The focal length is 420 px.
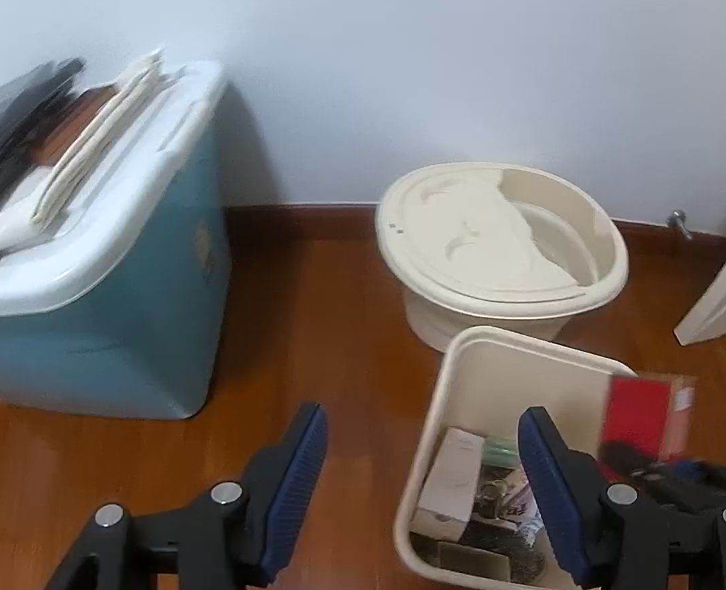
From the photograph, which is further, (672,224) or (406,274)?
(672,224)

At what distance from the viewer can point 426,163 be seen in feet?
2.30

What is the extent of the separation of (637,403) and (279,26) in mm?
622

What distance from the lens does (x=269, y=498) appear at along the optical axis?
0.08 meters

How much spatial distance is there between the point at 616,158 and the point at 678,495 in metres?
0.73

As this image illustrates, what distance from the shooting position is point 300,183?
74.1 centimetres

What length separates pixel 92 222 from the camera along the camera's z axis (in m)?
0.31

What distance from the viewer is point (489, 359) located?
41.2 cm

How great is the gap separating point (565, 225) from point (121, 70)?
2.657ft

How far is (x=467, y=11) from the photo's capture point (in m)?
0.48

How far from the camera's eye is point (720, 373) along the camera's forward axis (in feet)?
2.01

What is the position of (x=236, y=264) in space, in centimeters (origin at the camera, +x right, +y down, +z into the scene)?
(-25.1, -6.0, 79.0)

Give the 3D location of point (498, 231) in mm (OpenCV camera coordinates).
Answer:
(190, -91, 563)

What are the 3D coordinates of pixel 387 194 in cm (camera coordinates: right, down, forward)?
(3.6, -15.1, 61.6)

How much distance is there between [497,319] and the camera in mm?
484

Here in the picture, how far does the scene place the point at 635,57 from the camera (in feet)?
1.60

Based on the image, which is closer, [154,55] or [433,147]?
[154,55]

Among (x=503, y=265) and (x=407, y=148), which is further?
(x=407, y=148)

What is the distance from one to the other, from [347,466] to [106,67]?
742 mm

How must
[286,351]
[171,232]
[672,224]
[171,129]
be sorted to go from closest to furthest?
[171,129]
[171,232]
[286,351]
[672,224]

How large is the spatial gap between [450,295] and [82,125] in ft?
1.69

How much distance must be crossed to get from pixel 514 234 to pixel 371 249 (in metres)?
0.32

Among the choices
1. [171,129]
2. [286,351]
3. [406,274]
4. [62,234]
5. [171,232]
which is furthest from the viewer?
[286,351]
